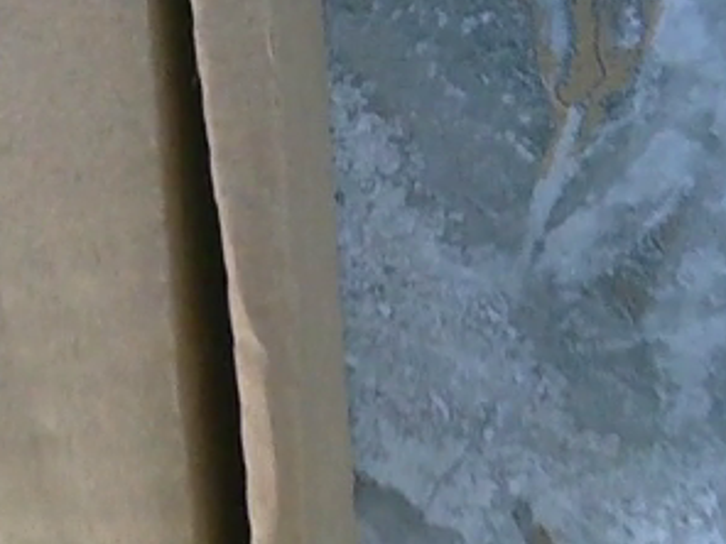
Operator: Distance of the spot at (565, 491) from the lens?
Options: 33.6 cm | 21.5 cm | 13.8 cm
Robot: 13.8 cm
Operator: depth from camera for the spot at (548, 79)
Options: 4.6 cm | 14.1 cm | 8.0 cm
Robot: 14.1 cm
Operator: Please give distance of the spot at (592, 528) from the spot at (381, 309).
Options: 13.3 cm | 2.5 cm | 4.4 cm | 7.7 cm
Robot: 4.4 cm
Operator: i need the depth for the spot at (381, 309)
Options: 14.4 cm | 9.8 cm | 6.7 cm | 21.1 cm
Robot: 14.4 cm
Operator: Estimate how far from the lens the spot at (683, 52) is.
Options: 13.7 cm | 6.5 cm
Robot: 13.7 cm
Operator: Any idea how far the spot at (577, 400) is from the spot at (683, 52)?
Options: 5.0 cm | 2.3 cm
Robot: 5.0 cm
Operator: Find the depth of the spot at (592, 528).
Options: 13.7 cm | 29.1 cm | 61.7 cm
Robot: 13.7 cm
